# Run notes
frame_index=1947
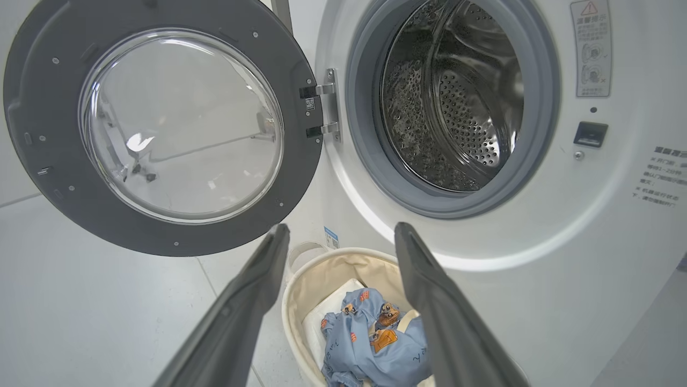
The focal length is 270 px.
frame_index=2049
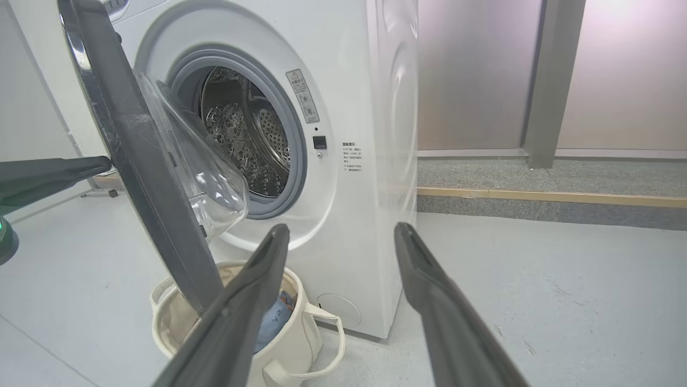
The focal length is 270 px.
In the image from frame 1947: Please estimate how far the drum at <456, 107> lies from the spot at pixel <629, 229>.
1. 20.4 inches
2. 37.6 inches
1

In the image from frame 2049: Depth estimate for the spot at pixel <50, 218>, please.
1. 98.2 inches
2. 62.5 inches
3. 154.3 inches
2

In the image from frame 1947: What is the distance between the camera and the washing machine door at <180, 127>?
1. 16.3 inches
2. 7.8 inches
1

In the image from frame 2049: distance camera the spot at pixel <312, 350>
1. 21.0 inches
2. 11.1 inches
1

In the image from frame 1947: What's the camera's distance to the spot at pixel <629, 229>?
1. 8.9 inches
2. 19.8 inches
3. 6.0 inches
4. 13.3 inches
1

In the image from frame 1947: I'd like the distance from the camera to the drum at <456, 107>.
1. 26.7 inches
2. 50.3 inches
1

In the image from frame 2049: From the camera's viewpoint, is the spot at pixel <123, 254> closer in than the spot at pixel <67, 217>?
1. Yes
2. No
1

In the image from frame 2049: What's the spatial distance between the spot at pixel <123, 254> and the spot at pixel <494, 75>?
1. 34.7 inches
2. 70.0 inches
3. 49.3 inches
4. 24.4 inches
2

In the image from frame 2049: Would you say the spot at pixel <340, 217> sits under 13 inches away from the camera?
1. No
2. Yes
1

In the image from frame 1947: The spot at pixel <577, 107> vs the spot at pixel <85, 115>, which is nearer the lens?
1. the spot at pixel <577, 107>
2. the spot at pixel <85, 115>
1

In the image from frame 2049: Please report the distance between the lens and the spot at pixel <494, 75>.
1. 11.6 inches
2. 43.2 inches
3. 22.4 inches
2

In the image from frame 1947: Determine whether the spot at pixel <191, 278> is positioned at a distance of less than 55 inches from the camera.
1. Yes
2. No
1

